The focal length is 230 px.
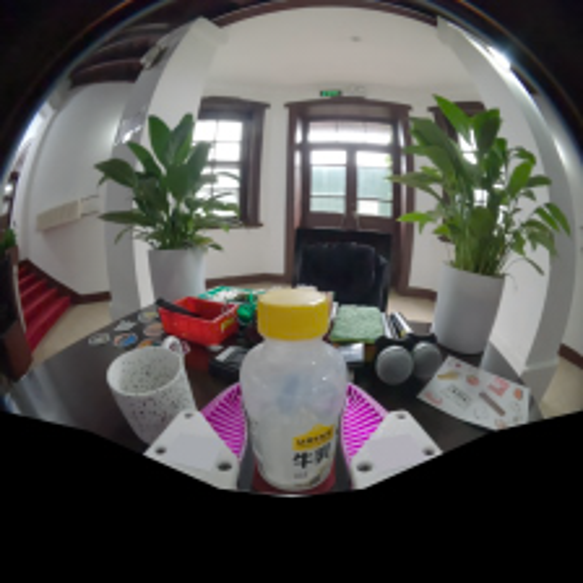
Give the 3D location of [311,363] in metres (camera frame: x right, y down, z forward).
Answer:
(0.010, 0.040, 0.120)

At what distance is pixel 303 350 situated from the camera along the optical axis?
123mm

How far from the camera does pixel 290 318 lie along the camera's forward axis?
11.6 centimetres

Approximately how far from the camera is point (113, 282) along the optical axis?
42.92 inches

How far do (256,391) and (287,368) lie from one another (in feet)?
0.078

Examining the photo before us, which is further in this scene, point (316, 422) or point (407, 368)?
point (407, 368)

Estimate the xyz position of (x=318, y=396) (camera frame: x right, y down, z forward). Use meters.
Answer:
(0.015, 0.059, 0.117)

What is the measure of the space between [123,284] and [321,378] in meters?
1.379

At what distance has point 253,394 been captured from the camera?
121mm

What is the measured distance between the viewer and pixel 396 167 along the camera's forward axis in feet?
8.675

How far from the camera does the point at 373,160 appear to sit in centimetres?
272.9

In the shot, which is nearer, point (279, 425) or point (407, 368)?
point (279, 425)

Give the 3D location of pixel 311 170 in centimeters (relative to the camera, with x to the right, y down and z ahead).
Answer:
(28.3, -177.8, 303.6)

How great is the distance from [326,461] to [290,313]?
0.119m

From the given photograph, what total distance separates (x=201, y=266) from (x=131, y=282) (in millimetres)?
849

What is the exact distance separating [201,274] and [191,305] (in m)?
0.109

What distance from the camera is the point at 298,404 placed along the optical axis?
11.6 centimetres

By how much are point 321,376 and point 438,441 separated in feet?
0.615

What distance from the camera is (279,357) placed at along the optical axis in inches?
4.75

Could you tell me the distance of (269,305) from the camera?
11.8 cm
